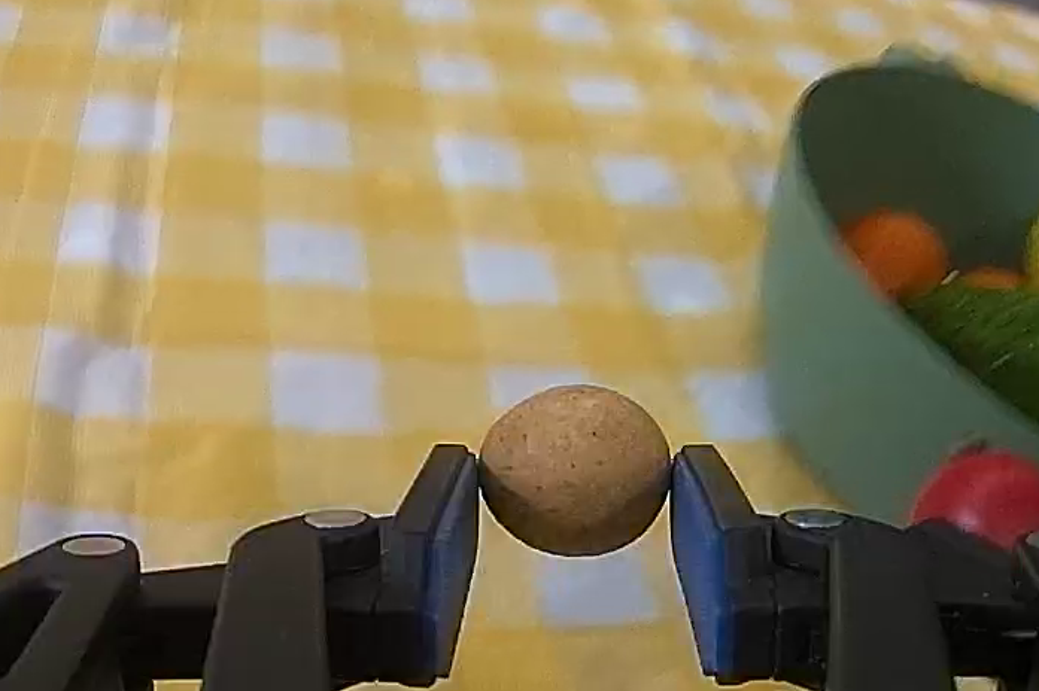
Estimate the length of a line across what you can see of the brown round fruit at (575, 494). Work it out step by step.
Actual size ≈ 2.4 cm
Edges: (575, 386), (575, 556)
Apparent size = 556 − 386 = 170 px
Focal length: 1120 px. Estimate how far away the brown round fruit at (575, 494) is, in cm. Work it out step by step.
Distance from the camera = focal length × actual size ÷ apparent size = 1120 × 2.4 ÷ 170 = 15.8 cm
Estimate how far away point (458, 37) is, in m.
0.463
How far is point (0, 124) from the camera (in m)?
0.331
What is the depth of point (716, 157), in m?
0.452
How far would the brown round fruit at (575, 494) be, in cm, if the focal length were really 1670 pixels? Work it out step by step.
Distance from the camera = focal length × actual size ÷ apparent size = 1670 × 2.4 ÷ 170 = 23.6 cm
